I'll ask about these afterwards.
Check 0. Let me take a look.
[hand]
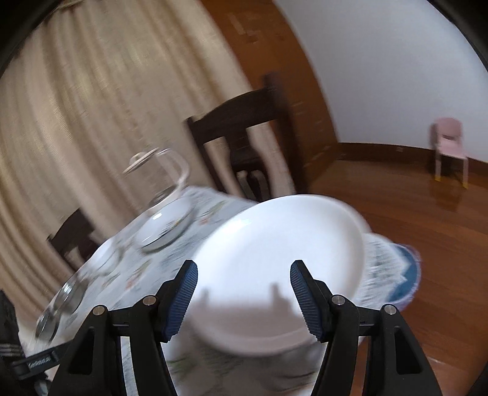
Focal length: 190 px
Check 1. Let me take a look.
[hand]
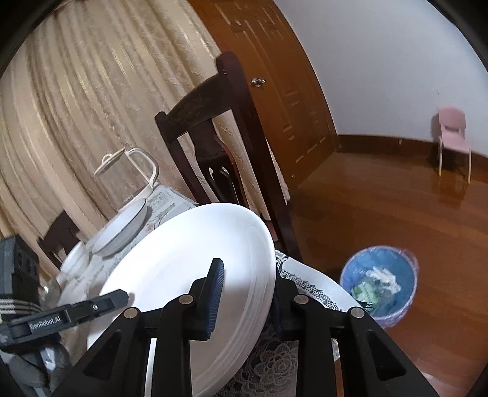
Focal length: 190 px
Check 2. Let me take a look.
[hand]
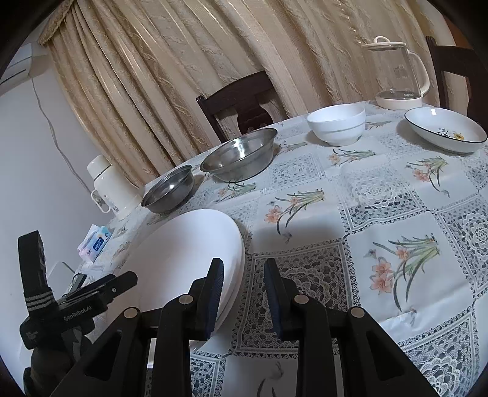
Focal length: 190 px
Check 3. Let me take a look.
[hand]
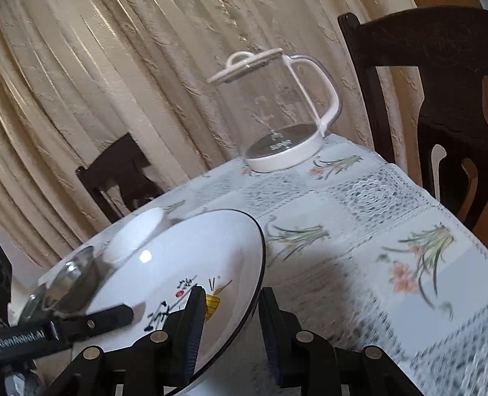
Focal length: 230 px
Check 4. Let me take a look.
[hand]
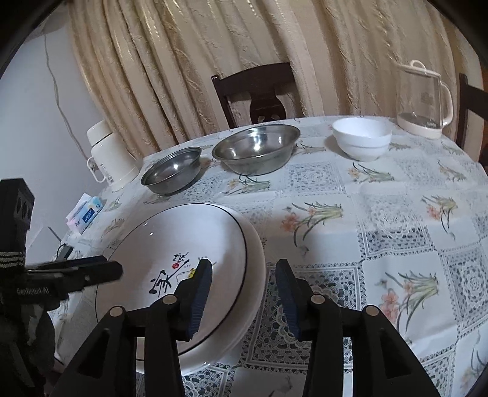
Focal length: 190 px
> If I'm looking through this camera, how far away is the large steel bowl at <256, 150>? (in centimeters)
The camera is 36.8 centimetres from the large steel bowl at <256, 150>.
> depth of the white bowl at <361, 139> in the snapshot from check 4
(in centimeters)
Roughly 23.1 centimetres from the viewpoint.
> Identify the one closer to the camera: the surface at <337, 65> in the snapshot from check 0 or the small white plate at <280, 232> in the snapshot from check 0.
The small white plate at <280, 232> in the snapshot from check 0 is nearer.
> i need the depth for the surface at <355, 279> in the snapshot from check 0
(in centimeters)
Looks like 12.8 centimetres.
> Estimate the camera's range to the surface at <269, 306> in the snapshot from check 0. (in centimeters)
About 16.7 centimetres.
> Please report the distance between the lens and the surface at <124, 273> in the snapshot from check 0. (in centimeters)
Roughly 35.1 centimetres.
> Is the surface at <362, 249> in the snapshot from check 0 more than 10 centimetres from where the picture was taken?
yes
